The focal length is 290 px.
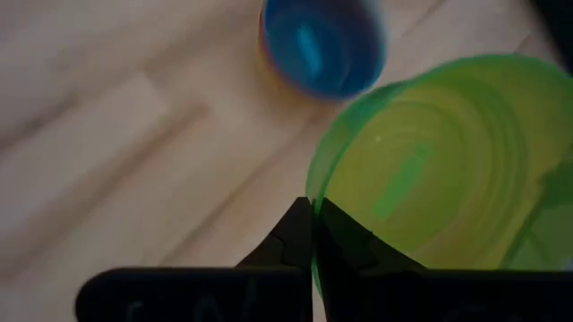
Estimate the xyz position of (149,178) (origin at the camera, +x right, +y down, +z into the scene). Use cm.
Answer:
(-11.7, 1.2, 24.4)

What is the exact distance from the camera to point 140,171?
24.1 centimetres

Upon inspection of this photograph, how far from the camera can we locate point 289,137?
291 mm

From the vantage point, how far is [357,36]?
11.32 inches

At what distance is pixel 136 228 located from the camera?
239 mm

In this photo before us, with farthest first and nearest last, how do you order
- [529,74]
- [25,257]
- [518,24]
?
[518,24], [25,257], [529,74]

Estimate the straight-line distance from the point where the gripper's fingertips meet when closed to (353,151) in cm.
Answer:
4.3

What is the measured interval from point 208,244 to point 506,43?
49.6 cm

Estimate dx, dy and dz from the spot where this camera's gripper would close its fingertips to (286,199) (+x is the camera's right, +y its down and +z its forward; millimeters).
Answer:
(-13, 16, 179)

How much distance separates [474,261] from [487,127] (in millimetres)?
66

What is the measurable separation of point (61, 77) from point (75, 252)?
13.7cm

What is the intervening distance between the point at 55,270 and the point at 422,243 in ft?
0.848

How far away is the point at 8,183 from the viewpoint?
0.209 metres

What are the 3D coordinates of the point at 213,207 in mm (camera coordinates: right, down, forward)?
(-68, 39, 263)

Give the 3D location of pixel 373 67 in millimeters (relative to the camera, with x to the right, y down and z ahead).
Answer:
(80, -91, 273)

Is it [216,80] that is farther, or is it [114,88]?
[216,80]

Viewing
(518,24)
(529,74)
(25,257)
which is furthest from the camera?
(518,24)

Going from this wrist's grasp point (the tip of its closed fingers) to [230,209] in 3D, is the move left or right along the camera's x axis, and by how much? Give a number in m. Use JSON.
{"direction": "left", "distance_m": 0.064}

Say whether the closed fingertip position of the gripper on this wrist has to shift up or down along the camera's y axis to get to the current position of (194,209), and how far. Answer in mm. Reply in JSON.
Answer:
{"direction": "down", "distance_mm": 21}

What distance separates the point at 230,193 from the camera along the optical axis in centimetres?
26.9

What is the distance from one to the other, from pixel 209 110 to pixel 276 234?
0.696 feet

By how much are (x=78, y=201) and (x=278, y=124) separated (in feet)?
0.593

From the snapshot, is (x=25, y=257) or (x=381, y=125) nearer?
(x=381, y=125)

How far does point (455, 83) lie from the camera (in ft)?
0.423

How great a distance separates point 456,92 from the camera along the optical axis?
0.131 metres

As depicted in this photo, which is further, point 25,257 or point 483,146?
point 25,257

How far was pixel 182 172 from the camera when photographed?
253 mm
